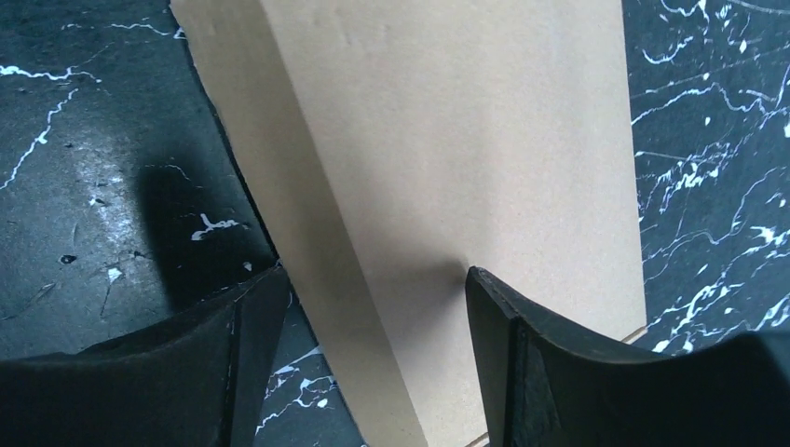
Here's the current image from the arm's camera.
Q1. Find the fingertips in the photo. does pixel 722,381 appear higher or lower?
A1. lower

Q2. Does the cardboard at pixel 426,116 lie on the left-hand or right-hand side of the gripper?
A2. right

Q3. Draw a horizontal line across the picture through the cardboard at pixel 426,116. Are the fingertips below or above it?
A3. below

